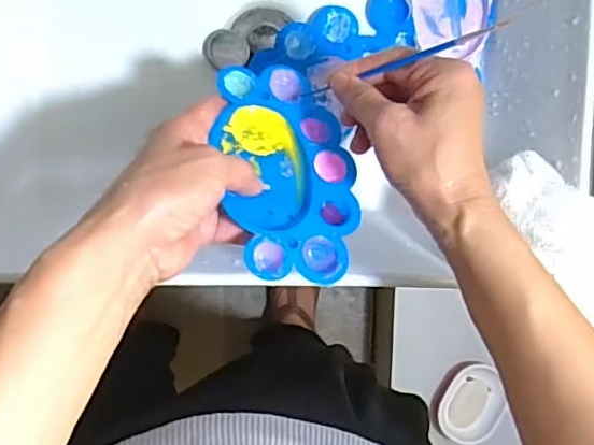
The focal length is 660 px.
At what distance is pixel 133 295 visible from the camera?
0.347 metres

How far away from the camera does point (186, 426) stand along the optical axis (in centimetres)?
38.5

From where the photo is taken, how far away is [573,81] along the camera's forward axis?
46.8cm

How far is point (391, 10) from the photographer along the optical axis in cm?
54.5

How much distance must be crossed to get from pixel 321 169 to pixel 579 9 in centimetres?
22.1

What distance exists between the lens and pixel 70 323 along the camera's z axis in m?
0.318

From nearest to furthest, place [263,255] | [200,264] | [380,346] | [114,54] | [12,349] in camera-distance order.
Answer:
[12,349], [263,255], [200,264], [114,54], [380,346]

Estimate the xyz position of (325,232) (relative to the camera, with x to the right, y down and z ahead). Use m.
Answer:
(0.018, 0.006, 0.417)

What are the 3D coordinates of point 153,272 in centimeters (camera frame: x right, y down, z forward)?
(-7.6, 2.6, 35.5)

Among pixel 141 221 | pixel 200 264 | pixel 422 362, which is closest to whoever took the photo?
pixel 141 221

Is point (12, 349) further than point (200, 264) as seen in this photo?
No

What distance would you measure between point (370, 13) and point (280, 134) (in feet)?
0.577

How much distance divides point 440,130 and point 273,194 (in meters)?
0.115

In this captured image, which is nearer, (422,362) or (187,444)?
(187,444)

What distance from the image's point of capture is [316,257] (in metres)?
0.416

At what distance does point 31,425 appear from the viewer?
30.1cm

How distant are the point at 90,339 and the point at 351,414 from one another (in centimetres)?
17.5

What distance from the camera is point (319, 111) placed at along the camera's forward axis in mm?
455

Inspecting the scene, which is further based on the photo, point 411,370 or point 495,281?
point 411,370

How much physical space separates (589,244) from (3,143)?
1.394 ft

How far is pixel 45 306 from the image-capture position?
1.034 feet

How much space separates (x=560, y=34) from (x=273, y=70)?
0.213 metres

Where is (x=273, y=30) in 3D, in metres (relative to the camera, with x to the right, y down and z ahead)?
(-0.019, -0.160, 0.554)
